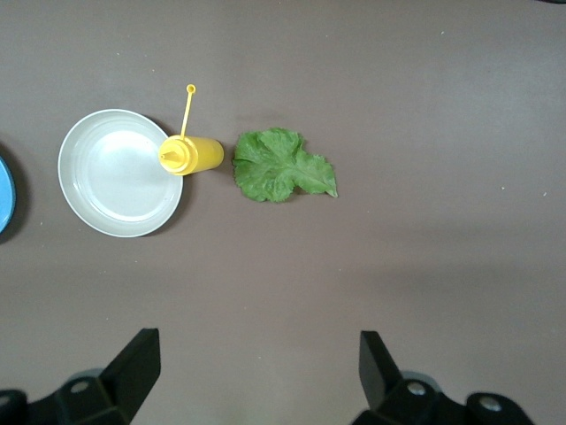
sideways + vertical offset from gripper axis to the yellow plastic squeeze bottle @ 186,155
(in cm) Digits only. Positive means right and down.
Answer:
(-9.9, -9.9)
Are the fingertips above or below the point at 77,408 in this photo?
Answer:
above
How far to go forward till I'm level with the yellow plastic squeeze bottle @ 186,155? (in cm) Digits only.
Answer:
23.8
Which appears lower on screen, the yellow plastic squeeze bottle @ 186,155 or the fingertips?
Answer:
the fingertips
